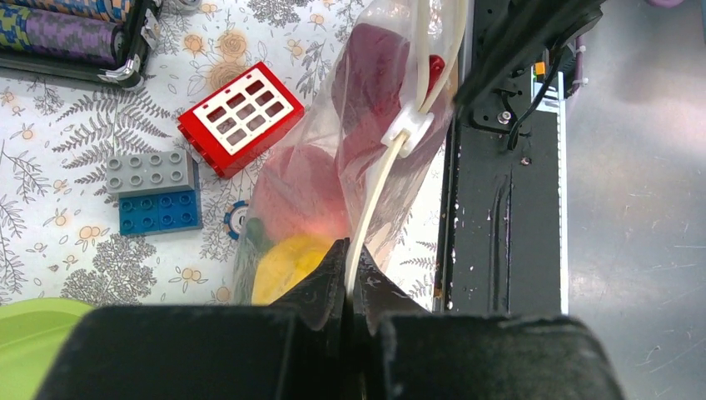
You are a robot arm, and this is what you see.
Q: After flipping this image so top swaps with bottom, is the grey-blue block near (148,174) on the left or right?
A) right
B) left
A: B
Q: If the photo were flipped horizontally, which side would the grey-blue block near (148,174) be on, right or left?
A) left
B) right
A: B
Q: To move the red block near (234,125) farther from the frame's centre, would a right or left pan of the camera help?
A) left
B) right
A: B
